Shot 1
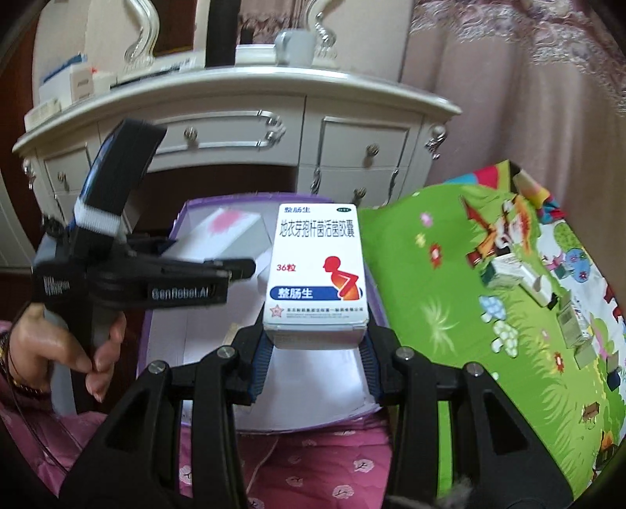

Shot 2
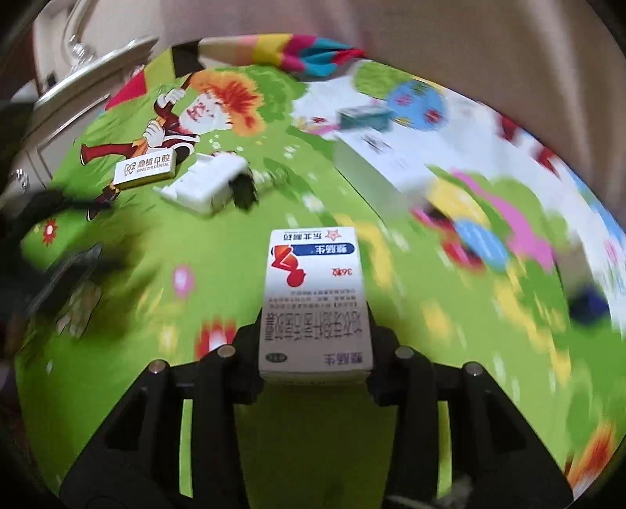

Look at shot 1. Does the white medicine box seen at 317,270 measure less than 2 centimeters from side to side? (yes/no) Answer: No.
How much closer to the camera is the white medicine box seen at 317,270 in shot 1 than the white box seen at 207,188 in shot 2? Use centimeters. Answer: 6.3 centimeters.
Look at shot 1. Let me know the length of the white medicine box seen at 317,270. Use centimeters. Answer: 7.2 centimeters.
